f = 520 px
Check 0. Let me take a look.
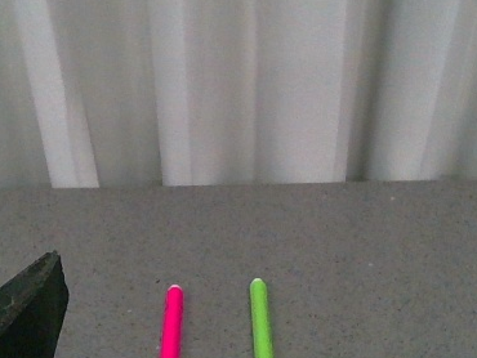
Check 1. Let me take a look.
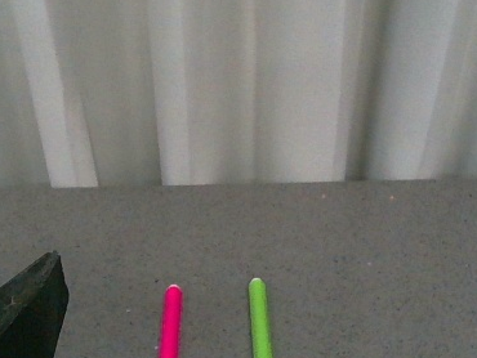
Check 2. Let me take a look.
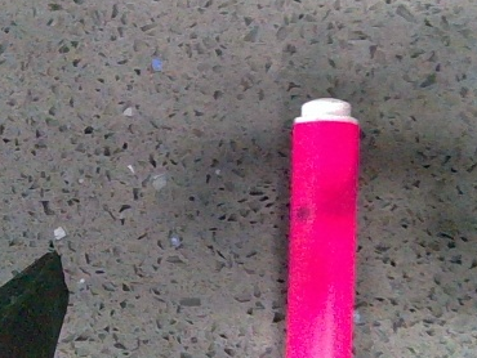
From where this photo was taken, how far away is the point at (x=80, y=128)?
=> Around 134mm.
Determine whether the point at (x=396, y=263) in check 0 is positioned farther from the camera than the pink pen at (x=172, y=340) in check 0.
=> yes
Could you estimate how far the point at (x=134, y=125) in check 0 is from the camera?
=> The camera is 659mm from the point at (x=134, y=125) in check 0.
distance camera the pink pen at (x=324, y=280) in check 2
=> About 120mm from the camera.
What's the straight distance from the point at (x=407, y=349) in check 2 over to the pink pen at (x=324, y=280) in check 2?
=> About 32mm apart.
